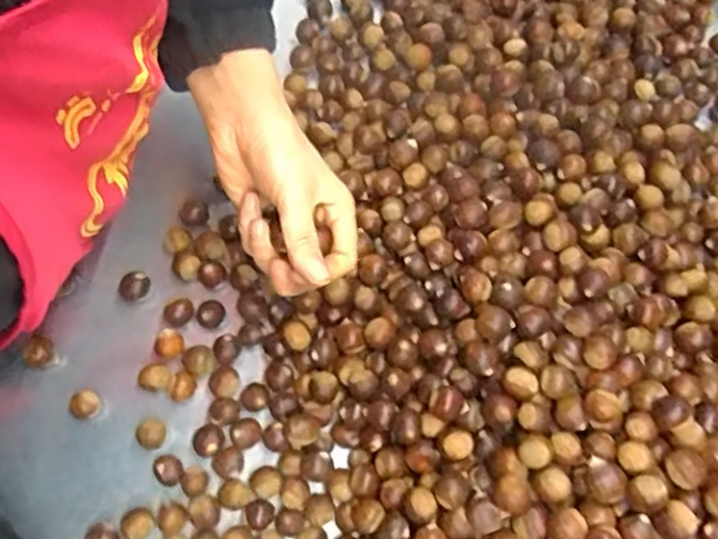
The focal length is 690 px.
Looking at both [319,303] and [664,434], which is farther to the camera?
[319,303]

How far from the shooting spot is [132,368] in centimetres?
53.8

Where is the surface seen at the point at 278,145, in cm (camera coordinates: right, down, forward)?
(-5.1, -7.9, 44.0)

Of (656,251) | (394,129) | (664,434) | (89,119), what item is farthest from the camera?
(394,129)

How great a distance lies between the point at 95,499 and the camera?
50.2 cm

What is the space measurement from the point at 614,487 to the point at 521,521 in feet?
0.202

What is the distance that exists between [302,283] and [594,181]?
24.8 centimetres

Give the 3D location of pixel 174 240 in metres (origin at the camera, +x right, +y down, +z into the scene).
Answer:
(-0.147, -0.023, 0.553)

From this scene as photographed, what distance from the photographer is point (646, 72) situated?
58.7 centimetres

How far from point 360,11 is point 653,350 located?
0.378 m

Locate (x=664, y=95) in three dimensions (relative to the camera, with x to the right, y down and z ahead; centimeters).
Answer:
(25.4, -14.4, 57.6)

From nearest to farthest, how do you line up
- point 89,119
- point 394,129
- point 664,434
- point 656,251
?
1. point 89,119
2. point 664,434
3. point 656,251
4. point 394,129

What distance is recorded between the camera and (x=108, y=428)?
523mm

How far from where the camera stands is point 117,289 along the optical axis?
0.551 metres

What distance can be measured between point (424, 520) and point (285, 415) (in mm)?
124

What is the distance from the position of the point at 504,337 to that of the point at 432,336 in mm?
51

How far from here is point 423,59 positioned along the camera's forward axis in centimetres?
58.6

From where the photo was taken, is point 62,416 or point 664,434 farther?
point 62,416

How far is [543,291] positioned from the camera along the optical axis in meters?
0.484

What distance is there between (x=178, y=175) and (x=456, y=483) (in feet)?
1.116

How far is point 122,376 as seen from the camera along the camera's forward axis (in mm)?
535

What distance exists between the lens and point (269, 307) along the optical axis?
21.07 inches

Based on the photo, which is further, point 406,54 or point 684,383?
point 406,54
